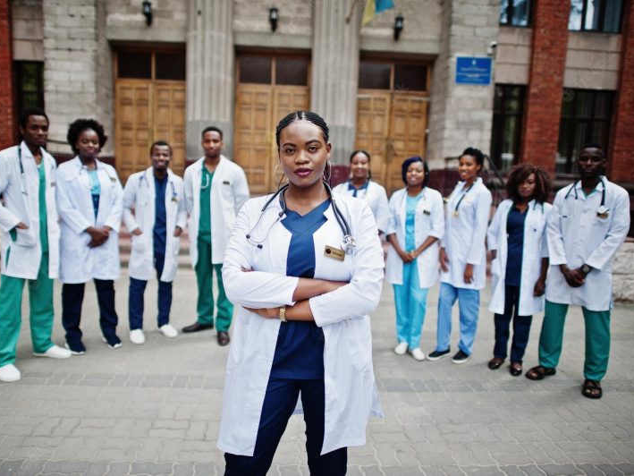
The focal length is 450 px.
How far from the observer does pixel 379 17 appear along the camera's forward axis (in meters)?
12.5

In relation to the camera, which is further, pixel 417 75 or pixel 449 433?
pixel 417 75

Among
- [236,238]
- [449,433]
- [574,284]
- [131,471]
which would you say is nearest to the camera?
[236,238]

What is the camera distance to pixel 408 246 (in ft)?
16.0

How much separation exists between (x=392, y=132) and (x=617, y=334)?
884 cm

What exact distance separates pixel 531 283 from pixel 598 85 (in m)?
12.1

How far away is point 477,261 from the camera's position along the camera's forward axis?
14.9ft

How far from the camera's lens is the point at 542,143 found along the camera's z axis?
1322 centimetres

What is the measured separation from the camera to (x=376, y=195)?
5050 millimetres

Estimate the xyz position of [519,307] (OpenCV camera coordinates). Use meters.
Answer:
(1.97, 0.68, 4.44)

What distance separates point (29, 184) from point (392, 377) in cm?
379

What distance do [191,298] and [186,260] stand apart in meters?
1.98

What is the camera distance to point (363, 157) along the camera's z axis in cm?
510

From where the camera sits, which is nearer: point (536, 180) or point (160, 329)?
point (536, 180)

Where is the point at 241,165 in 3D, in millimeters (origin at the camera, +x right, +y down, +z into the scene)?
(-2201, -2132, 12993)

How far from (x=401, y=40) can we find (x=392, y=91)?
1383mm

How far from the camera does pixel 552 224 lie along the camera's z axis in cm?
428

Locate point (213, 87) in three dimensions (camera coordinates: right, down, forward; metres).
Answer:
(-2.77, -4.02, 11.82)

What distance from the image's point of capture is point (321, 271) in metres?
2.01

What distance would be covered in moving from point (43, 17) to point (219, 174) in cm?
1023

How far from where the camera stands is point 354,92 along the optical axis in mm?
12349

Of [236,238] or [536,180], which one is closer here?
[236,238]

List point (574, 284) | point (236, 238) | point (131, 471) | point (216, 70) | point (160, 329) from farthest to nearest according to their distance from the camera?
1. point (216, 70)
2. point (160, 329)
3. point (574, 284)
4. point (131, 471)
5. point (236, 238)
